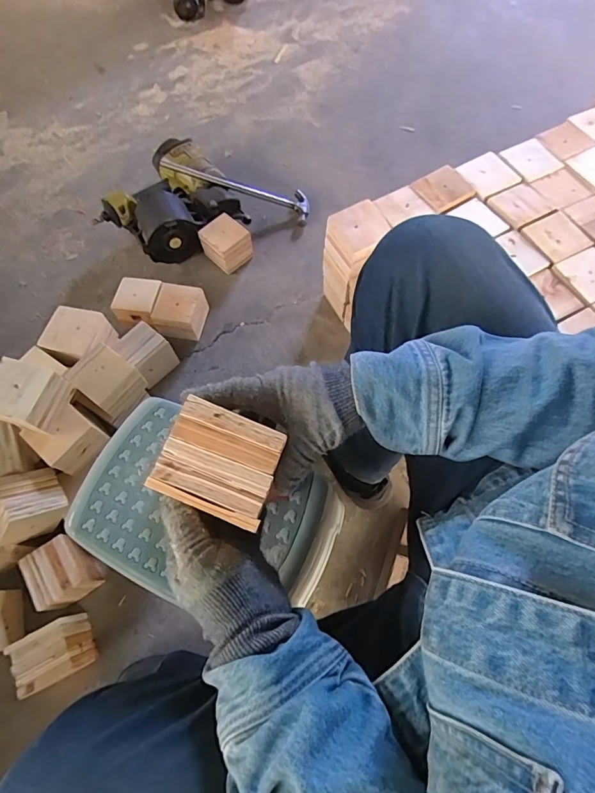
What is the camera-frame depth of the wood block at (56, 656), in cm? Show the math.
Opposite edges: (11, 674), (92, 631)
Real size across the view ~ 15.5 cm
Apparent size = sqrt((92 - 11)**2 + (674 - 631)**2) = 92 px
Focal length ~ 430 px
Depth = focal length * real size / apparent size = 430 * 15.5 / 92 = 72.4 cm
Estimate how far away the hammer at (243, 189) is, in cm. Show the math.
Opposite edges: (163, 158), (307, 216)
Real size across the view ~ 39.4 cm
Apparent size = sqrt((307 - 163)**2 + (216 - 158)**2) = 155 px
Depth = focal length * real size / apparent size = 430 * 39.4 / 155 = 109.3 cm
